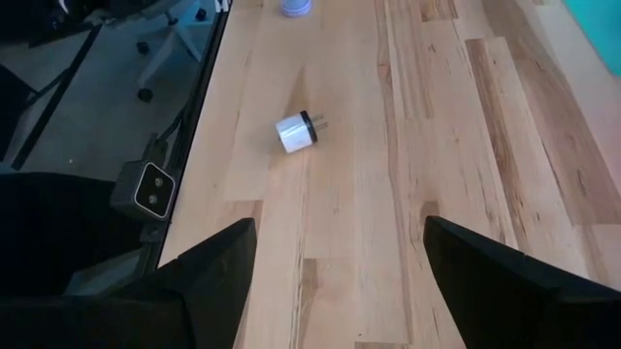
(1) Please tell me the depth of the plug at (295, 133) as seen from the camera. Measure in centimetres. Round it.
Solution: 31
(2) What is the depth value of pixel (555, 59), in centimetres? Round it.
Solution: 34
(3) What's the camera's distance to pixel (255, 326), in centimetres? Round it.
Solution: 26
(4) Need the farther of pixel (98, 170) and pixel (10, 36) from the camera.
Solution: pixel (10, 36)
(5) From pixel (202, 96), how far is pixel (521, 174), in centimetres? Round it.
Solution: 36
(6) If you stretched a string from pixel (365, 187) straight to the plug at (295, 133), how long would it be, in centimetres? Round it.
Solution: 9
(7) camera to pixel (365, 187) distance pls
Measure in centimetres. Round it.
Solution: 30
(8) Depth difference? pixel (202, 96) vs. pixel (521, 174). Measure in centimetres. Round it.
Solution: 11
